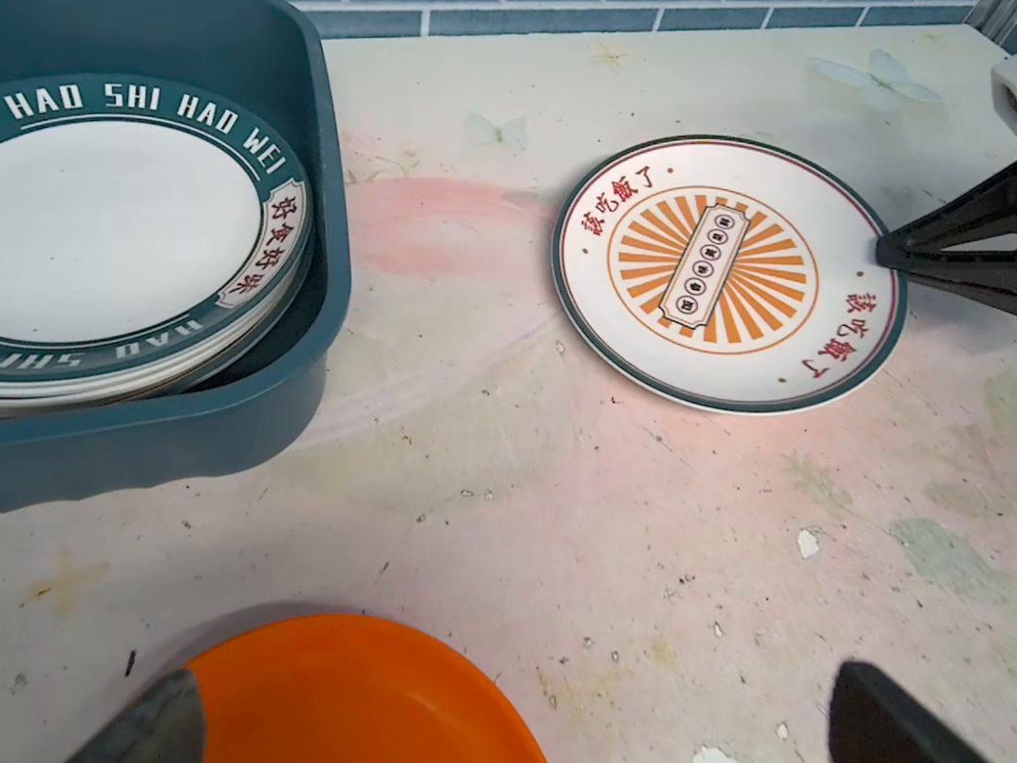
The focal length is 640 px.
The sunburst plate seen at (711, 273) measures 18.3 cm across.
Of the orange plate seen at (355, 737) and the sunburst plate seen at (711, 273), the one in front from the camera's view is the orange plate.
As the crow flies, the sunburst plate seen at (711, 273) to the orange plate seen at (355, 737) is 25.9 cm.
